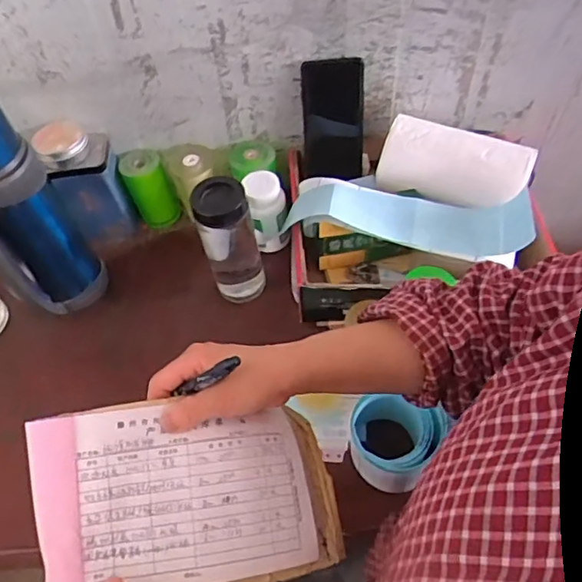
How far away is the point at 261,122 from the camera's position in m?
0.740

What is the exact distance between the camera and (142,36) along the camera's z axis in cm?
63.0

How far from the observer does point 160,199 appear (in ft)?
2.568

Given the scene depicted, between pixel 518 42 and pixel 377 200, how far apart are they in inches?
10.17

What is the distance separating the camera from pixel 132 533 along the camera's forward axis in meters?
0.391

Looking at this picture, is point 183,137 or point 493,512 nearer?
point 493,512

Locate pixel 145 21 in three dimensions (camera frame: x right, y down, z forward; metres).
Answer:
(-0.165, -0.306, 0.615)

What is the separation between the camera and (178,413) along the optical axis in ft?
1.322

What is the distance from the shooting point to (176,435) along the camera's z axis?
0.410 m

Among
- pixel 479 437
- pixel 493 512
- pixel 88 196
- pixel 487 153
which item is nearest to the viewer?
pixel 493 512

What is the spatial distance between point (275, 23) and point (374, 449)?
483 millimetres

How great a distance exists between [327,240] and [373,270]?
78mm

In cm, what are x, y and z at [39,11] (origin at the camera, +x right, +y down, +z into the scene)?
(-27.7, -30.8, 59.8)

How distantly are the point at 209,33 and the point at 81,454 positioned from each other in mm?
486

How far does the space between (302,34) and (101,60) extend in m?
0.241

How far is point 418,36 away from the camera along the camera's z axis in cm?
65.0

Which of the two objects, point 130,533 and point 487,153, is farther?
point 487,153

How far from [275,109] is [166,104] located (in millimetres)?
142

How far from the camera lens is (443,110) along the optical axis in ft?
2.433

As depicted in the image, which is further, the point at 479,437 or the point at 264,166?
the point at 264,166

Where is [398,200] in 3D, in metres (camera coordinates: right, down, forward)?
(0.133, -0.112, 0.668)

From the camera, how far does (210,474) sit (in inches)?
15.94

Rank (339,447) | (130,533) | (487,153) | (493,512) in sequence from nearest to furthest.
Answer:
(493,512) < (130,533) < (339,447) < (487,153)
